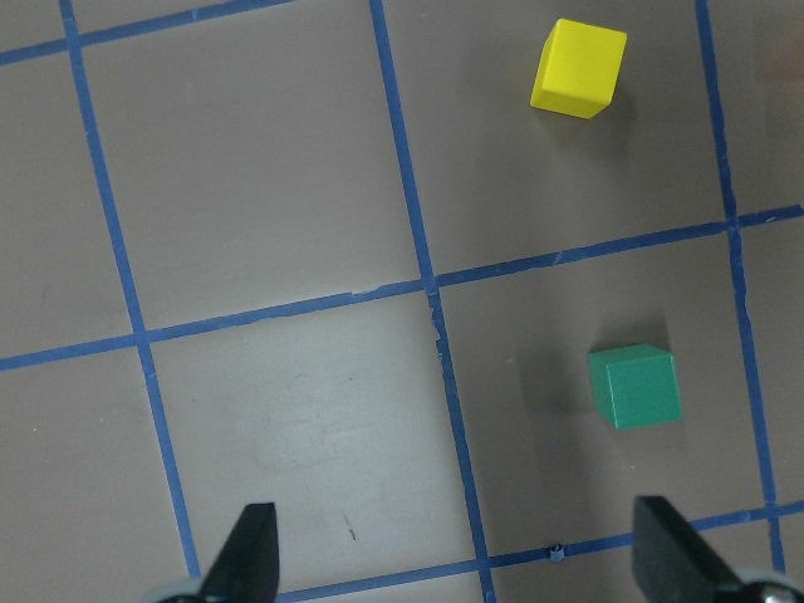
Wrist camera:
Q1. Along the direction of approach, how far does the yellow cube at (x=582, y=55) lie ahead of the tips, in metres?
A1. 0.26 m

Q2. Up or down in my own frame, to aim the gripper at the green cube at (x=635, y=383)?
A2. down

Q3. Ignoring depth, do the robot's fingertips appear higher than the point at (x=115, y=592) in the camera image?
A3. yep

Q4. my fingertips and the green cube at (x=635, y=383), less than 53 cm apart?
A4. yep

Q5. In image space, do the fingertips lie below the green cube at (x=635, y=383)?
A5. yep

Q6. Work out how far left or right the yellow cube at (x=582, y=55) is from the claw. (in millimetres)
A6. right: 106 mm

